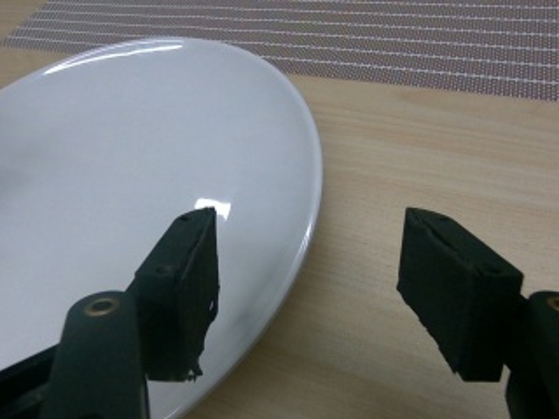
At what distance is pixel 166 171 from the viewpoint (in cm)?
19.0

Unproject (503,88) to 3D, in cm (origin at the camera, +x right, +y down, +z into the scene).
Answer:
(10.8, -5.8, 18.1)

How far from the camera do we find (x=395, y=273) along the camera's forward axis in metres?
0.140

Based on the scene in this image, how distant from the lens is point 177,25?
26.8 cm

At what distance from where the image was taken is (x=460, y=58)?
0.651 feet

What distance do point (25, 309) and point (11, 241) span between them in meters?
0.039

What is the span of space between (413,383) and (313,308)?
0.040 m

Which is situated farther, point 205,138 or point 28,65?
point 28,65

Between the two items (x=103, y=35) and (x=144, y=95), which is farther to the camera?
(x=103, y=35)

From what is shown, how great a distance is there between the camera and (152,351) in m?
0.071

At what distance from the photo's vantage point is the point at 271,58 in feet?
0.741

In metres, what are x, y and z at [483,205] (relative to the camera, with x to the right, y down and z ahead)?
(0.080, -0.002, 0.149)

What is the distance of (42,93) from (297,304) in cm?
18.4

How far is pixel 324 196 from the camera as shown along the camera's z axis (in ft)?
0.540

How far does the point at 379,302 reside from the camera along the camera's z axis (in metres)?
0.135

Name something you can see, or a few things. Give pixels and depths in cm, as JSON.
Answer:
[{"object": "plate", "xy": [109, 157], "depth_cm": 20.1}]

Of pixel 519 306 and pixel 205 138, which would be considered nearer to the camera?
pixel 519 306

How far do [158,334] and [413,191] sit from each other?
0.399 feet
